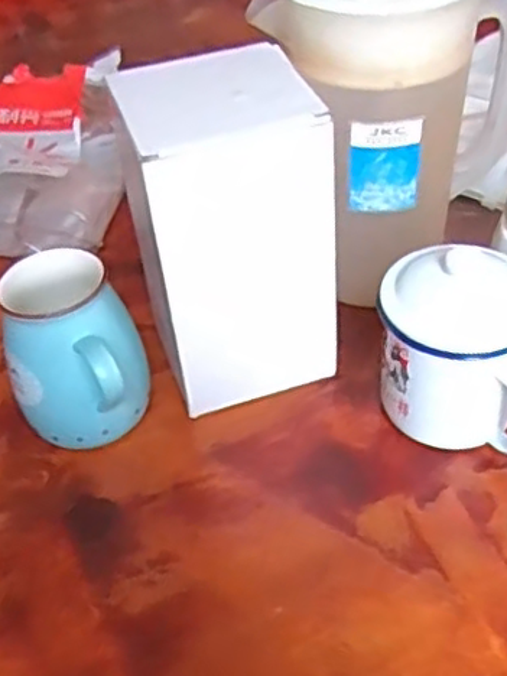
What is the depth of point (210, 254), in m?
0.486
